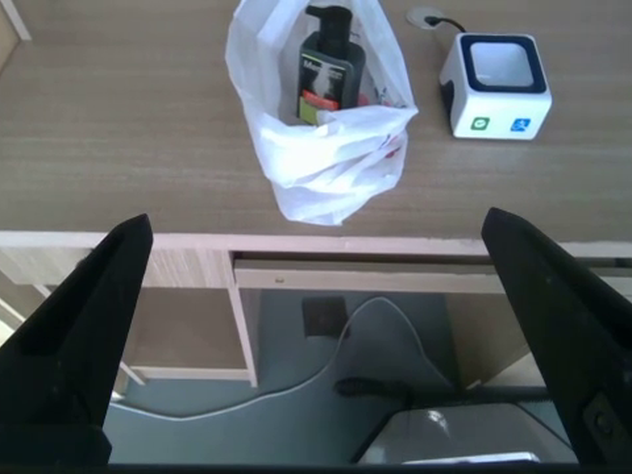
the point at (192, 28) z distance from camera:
62.0cm
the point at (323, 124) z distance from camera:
36.8cm
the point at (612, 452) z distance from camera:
8.4cm
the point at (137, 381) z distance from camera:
97.7cm
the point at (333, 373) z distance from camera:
104.1cm
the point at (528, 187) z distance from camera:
48.8cm
